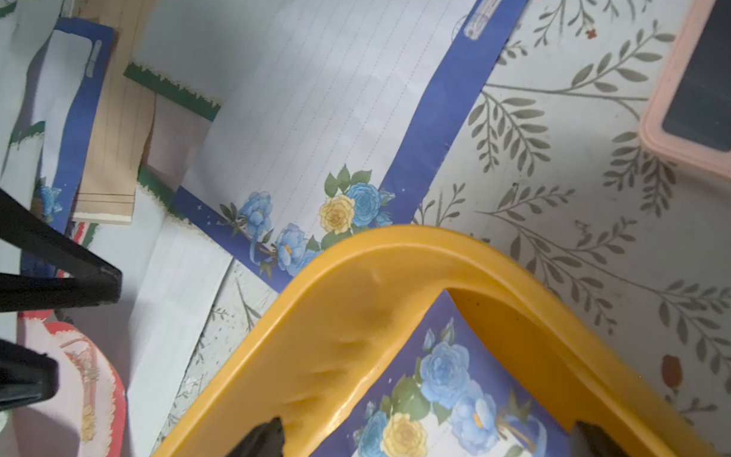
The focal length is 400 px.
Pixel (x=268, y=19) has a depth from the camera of 23.4 centimeters.
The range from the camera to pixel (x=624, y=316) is 12.7 centimeters.
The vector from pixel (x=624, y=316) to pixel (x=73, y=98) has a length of 35.5 centimeters.
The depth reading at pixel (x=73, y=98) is 30.7 centimeters.
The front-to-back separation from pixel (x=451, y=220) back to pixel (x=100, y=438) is 7.5 centimeters.
